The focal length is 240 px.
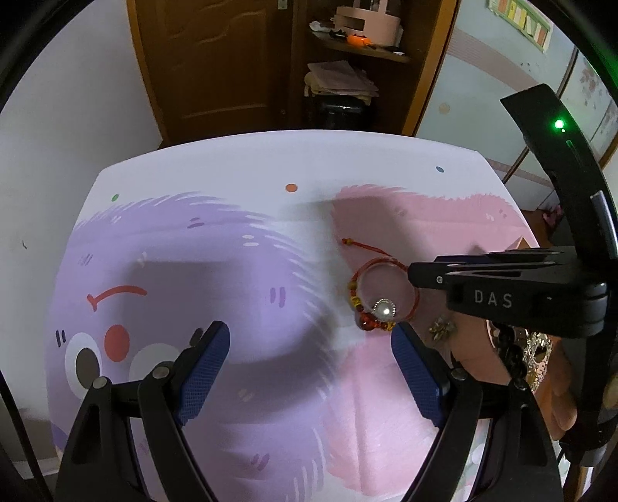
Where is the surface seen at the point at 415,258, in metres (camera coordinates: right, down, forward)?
(0.101, -0.004, 0.208)

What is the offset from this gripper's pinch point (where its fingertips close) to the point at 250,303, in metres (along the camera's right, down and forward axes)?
(-0.044, -0.003, 0.049)

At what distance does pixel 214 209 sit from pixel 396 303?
0.19 m

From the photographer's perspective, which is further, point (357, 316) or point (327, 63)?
point (327, 63)

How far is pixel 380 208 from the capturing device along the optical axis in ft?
0.77

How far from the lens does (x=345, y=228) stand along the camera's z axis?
0.714ft

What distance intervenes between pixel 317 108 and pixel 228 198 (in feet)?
3.08

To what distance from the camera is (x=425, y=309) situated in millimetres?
184

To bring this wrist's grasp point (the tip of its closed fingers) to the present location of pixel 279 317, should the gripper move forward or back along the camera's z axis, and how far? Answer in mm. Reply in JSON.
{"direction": "forward", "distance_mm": 45}

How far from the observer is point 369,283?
0.631 ft

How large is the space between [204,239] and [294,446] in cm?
18.7

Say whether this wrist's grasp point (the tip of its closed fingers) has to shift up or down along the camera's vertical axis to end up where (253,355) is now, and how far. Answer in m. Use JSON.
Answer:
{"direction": "down", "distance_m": 0.032}

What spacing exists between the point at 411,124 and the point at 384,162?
0.66 metres

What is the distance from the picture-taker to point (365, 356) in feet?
0.54

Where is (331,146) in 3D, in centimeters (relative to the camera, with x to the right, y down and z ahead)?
(3.1, -14.9, 27.8)

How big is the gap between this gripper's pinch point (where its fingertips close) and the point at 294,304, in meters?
0.05

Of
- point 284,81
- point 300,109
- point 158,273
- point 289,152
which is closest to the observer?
point 158,273

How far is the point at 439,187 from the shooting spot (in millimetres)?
260

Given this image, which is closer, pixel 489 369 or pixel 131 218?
pixel 489 369

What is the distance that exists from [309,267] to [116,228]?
0.22 metres

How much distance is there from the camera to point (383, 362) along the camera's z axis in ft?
0.53

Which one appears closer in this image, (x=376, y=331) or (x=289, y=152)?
(x=376, y=331)

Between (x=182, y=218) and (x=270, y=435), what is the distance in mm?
208

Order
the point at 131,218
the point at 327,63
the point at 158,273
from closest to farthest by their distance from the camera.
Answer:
the point at 158,273, the point at 131,218, the point at 327,63

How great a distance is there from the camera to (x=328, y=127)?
974 mm

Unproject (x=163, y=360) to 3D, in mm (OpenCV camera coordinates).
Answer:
(-113, 77, 151)

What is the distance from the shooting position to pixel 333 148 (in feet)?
0.91
